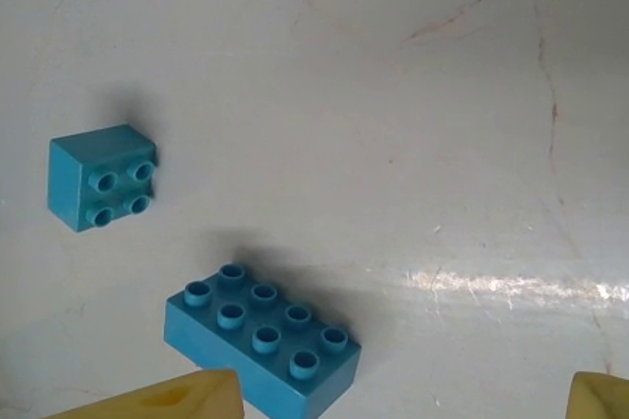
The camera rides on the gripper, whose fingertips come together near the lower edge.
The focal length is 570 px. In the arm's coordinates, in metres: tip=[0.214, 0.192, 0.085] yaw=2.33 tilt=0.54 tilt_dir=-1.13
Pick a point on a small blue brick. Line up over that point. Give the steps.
Small blue brick: pixel (102, 179)
Spot straight below the gripper: (538, 248)
Error right in the image: about -0.158 m
Error up in the image: about 0.002 m
Image right, in the arm's axes = (cos(yaw), sin(yaw)) = (cos(2.33), sin(2.33)) = (-0.688, 0.725)
Image up, in the arm's axes = (-sin(yaw), cos(yaw)) = (-0.725, -0.688)
Move = error right * image right + error up * image up = -0.158 * (-0.688, 0.725) + 0.002 * (-0.725, -0.688) = (0.107, -0.116) m
Goal = tip + move = (0.214, 0.192) + (0.107, -0.116) = (0.321, 0.076) m
Length of the move = sqrt(0.107^2 + (-0.116)^2) = 0.158 m
Already lined up (within 0.02 m)? 0.158 >= 0.02, so no
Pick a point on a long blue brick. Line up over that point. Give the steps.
Long blue brick: pixel (261, 344)
Spot straight below the gripper: (538, 248)
Error right in the image: about -0.079 m
Error up in the image: about -0.041 m
Image right, in the arm's axes = (cos(yaw), sin(yaw)) = (cos(2.33), sin(2.33)) = (-0.688, 0.725)
Image up, in the arm's axes = (-sin(yaw), cos(yaw)) = (-0.725, -0.688)
Move = error right * image right + error up * image up = -0.079 * (-0.688, 0.725) + (-0.041) * (-0.725, -0.688) = (0.084, -0.029) m
Goal = tip + move = (0.214, 0.192) + (0.084, -0.029) = (0.298, 0.163) m
Length of the move = sqrt(0.084^2 + (-0.029)^2) = 0.089 m
Already lined up (within 0.02 m)? 0.089 >= 0.02, so no
